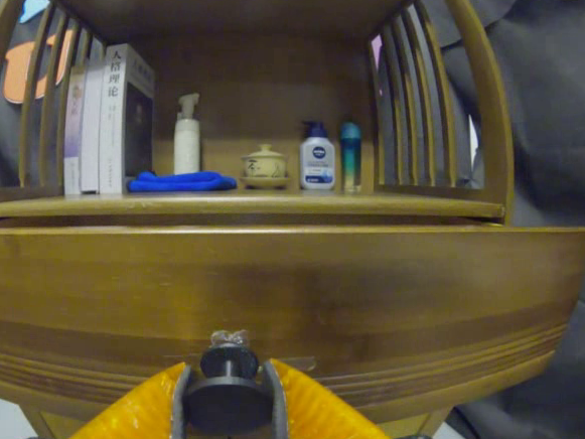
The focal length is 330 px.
Question: whats closer to the camera the point at <338, 7> or the point at <502, 295>
Answer in a sentence.
Answer: Between the point at <502, 295> and the point at <338, 7>, the nearer to the camera turns out to be the point at <502, 295>.

Question: Distance of the point at <233, 120> from the lens? Roughly is fine. Answer in a sentence.
Answer: The estimated depth of the point at <233, 120> from the camera is 57 cm.

Question: What is the depth value of the point at <54, 272>? Roughly is fine. Answer in a sentence.
Answer: Looking through the camera, the point at <54, 272> is about 13 cm away.

Question: Find the distance between the point at <472, 307> and the camera. Roughly is fine. Answer in a sentence.
Answer: In this image, the depth of the point at <472, 307> is roughly 18 cm.

Question: Which object lies further away from the lens, the point at <117, 64> or the point at <422, 389>? Answer in a sentence.
Answer: Comparing the point at <117, 64> with the point at <422, 389>, the object at greater depth is the point at <117, 64>.

Question: I'd like to know the distance between the point at <502, 295> and the point at <422, 389>. Roughly is fine. Answer in a sentence.
Answer: The direct distance between the point at <502, 295> and the point at <422, 389> works out to 9 cm.

